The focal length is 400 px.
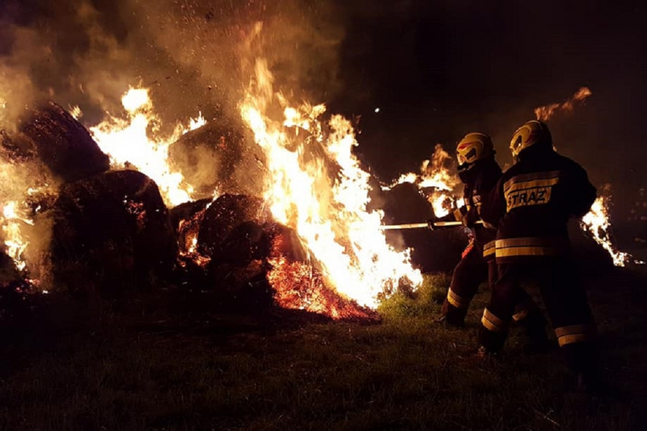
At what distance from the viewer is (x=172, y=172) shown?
1013 centimetres

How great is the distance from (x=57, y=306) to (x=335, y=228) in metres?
5.24

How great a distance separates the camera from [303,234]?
7766mm

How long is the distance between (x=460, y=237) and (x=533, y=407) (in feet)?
23.8

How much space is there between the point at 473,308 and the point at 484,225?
2560 mm

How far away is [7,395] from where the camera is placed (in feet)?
11.4

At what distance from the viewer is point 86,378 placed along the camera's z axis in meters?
3.84

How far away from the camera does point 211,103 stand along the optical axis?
11.7m

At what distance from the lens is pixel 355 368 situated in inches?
164

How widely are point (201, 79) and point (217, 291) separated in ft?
25.3

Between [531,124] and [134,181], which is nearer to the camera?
[531,124]

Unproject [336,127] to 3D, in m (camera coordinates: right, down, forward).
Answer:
(0.34, -2.31, 10.62)

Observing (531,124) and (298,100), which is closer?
(531,124)

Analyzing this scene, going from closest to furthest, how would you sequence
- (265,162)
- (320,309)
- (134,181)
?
(320,309)
(134,181)
(265,162)

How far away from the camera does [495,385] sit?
376cm

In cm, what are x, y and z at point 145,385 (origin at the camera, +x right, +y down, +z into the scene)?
(-165, 157, 371)

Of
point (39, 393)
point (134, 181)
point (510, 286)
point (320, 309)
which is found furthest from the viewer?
point (134, 181)

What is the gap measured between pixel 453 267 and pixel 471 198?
4.91 m

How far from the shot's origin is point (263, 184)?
9.58m

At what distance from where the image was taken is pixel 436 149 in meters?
16.9

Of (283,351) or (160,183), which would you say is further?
(160,183)

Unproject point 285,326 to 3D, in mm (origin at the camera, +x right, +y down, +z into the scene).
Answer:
(-538, 1587, 5766)

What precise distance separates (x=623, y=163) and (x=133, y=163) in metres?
24.4
